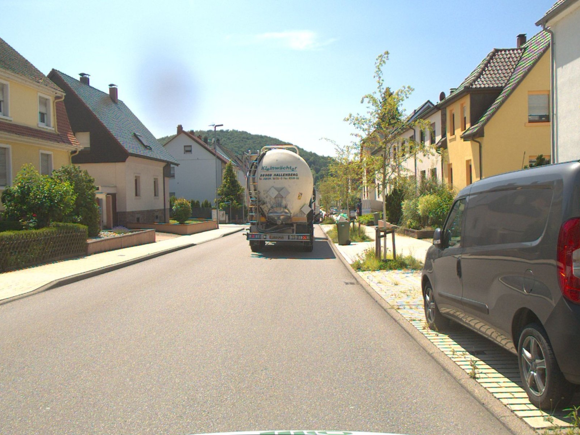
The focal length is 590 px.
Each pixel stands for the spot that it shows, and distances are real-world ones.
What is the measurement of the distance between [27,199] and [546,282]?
1761 cm

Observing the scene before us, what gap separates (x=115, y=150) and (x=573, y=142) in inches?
1055

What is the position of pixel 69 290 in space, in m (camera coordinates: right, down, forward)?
(-4.50, 1.42, 11.85)

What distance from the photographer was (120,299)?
35.0ft

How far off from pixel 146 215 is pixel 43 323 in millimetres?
32536

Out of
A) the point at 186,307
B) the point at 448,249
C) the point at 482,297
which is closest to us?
the point at 482,297

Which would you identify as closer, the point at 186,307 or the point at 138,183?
the point at 186,307

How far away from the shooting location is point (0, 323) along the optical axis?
330 inches

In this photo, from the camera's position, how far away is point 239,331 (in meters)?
7.76

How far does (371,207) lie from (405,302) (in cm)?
5001

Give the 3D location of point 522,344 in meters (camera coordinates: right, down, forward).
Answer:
(1.94, 1.01, 4.93)

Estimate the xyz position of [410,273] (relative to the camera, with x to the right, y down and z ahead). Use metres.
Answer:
(2.95, 1.30, 14.42)

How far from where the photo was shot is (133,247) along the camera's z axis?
24.1 meters

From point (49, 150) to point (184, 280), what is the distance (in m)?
15.7

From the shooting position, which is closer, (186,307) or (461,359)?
(461,359)

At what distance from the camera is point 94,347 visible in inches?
267

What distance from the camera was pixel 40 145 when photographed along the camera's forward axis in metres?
25.0

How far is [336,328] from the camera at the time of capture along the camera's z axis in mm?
8014

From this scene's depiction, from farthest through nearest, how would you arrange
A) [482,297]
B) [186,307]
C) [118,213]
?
[118,213], [186,307], [482,297]

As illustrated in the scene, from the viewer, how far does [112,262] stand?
1711cm

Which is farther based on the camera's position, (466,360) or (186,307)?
(186,307)

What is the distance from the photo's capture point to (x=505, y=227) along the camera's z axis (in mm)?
5259

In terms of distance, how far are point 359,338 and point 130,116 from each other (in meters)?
42.3
